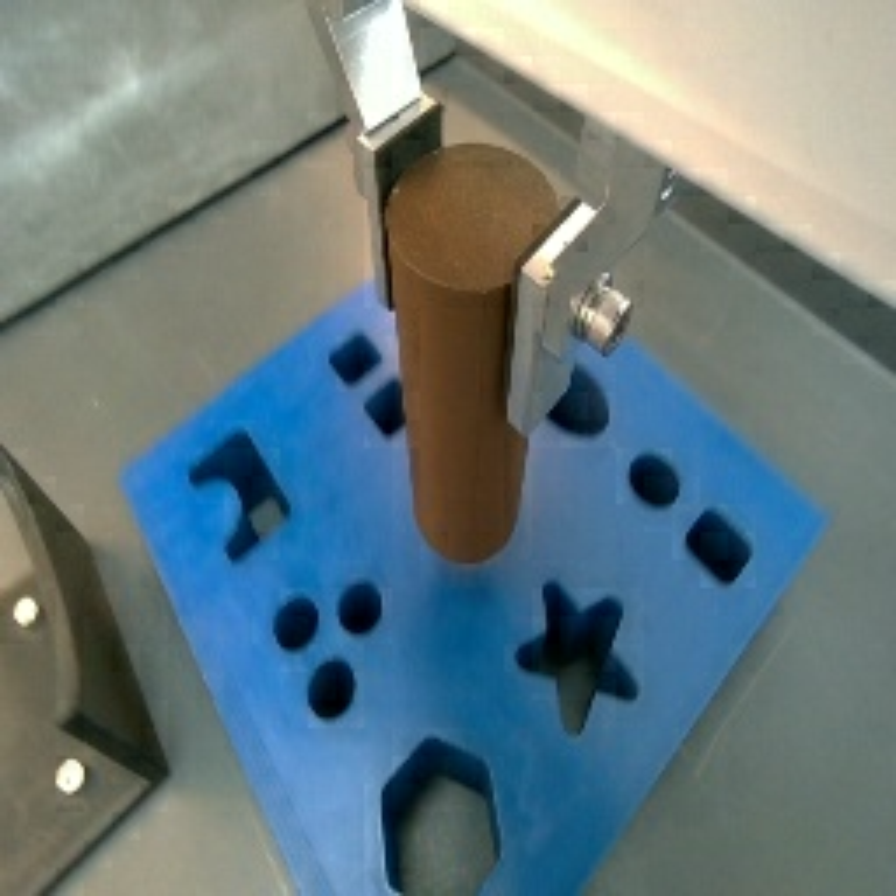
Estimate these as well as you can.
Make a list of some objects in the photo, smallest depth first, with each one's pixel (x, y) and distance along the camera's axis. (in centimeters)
1. black plastic part: [68, 684]; 19.9 cm
2. blue shape sorter board: [348, 666]; 21.4 cm

